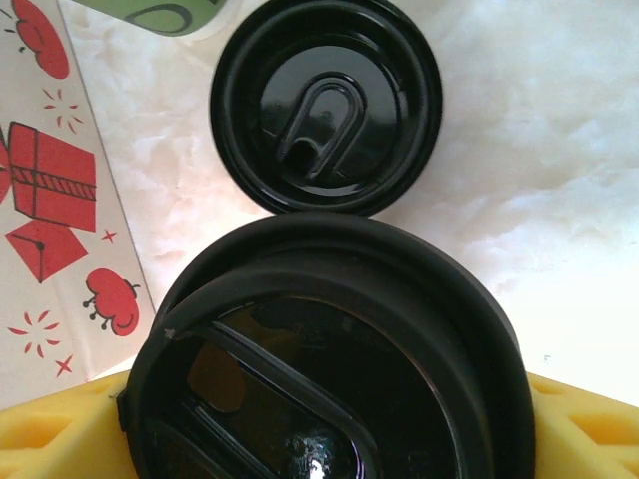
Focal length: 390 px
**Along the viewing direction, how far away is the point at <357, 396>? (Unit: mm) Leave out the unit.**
70

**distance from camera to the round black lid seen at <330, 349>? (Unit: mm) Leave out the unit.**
70

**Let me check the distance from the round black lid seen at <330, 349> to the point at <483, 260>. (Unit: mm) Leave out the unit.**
125

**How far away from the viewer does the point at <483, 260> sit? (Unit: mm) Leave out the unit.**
173

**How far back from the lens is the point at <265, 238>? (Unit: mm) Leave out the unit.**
79

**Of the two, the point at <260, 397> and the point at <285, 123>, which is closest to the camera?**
point at <260, 397>

